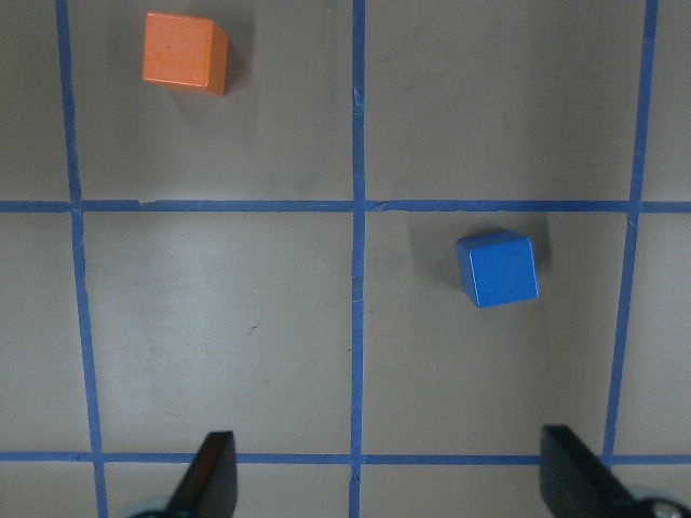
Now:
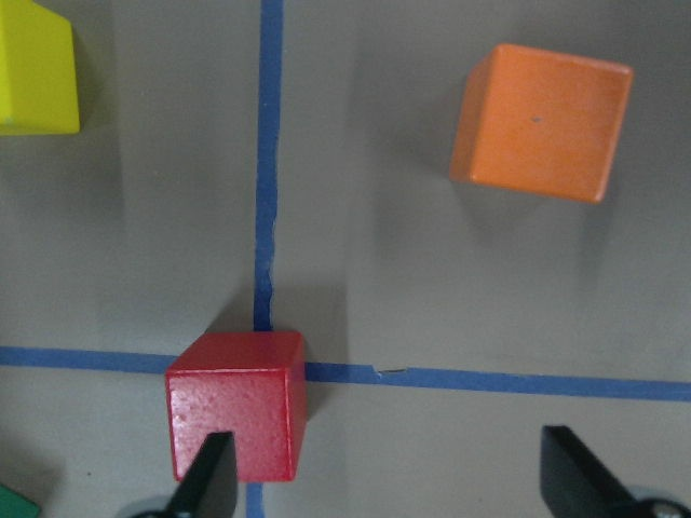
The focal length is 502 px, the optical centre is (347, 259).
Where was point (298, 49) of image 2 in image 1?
[77, 22]
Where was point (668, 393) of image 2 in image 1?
[305, 207]
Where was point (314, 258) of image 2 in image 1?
[98, 139]
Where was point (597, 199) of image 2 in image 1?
[206, 86]
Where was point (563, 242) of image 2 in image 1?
[233, 122]
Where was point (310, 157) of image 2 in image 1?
[89, 81]
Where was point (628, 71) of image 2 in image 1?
[212, 22]
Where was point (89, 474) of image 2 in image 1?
out of view
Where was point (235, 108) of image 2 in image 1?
[47, 57]
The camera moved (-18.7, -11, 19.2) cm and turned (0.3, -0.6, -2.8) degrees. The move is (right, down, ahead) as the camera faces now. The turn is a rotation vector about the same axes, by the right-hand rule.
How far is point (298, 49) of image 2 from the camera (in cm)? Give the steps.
Same point in image 1: (77, 22)
Lens distortion: small
Without the rotation = (77, 22) rotated by (-0.3, 0.6, 2.8) degrees = (96, 14)
Shift in x = 96 − 298 = -202 px
Pixels from centre = 96 − 347 = -251 px
Depth = (focal length × move right − pixels from centre × move ahead) ÷ shift = (502 × (-18.7) − (-251) × 19.2) ÷ (-202) = (-9387.4 − (-4819.2)) ÷ (-202) = -4568.2 ÷ (-202) = 22.6 cm
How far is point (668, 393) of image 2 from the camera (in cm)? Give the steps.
Same point in image 1: (305, 207)
Lens distortion: small
Without the rotation = (305, 207) rotated by (-0.3, 0.6, 2.8) degrees = (313, 208)
Shift in x = 313 − 668 = -355 px
Pixels from centre = 313 − 347 = -34 px
Depth = (focal length × move right − pixels from centre × move ahead) ÷ shift = (502 × (-18.7) − (-34) × 19.2) ÷ (-355) = (-9387.4 − (-652.8)) ÷ (-355) = -8734.6 ÷ (-355) = 24.6 cm
